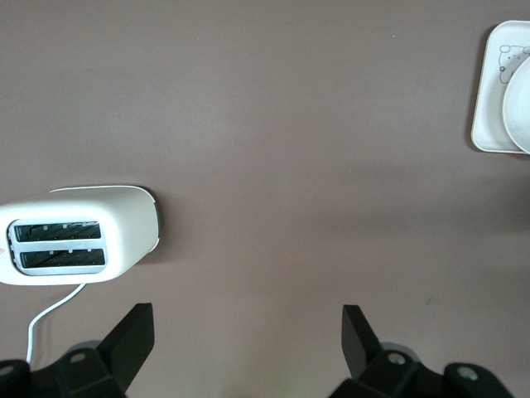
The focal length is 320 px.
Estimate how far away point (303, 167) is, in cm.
60.9
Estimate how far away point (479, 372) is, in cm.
9.5
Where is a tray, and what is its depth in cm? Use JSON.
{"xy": [508, 41], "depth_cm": 55.6}
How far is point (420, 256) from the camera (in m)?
0.64
